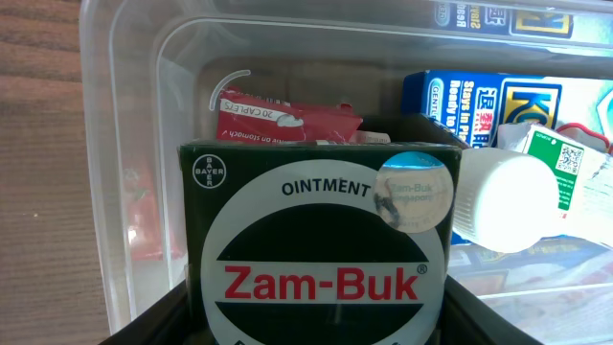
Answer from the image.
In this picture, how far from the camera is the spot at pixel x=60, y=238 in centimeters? 17.6cm.
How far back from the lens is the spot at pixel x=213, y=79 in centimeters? 17.3cm.
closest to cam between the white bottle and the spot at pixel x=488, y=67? The white bottle.
